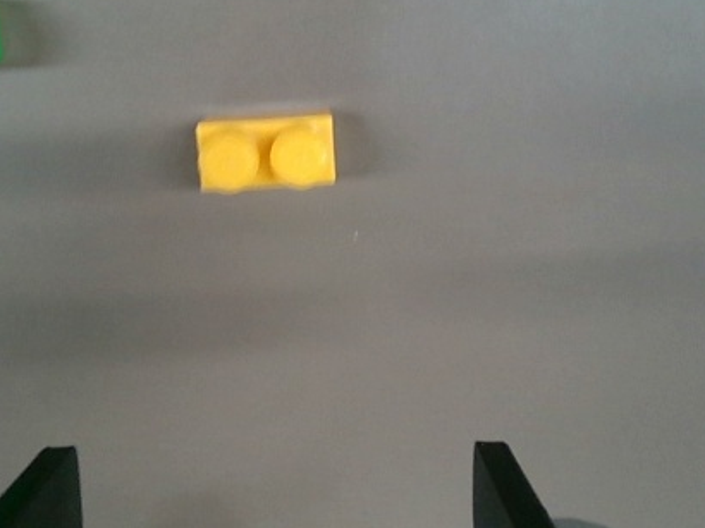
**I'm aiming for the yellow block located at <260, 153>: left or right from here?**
left

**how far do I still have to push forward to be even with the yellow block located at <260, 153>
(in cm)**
14.8cm

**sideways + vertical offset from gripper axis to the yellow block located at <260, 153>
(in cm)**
left 1.8cm, up 7.3cm

